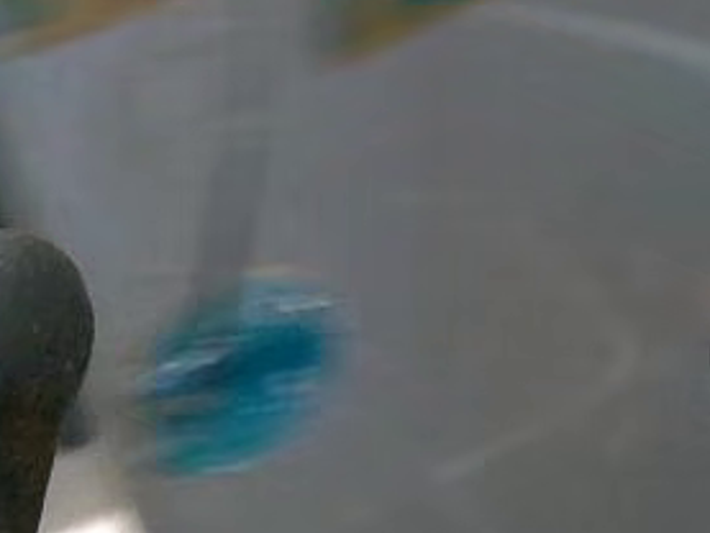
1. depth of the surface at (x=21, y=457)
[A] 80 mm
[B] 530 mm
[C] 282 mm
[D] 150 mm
A
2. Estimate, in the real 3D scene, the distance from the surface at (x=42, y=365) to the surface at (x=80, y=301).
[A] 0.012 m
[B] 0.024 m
A
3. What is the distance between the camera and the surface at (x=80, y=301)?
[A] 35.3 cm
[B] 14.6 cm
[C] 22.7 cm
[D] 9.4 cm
D
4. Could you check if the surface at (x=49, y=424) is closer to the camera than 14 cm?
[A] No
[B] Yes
B
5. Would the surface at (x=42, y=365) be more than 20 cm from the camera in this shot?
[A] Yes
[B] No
B
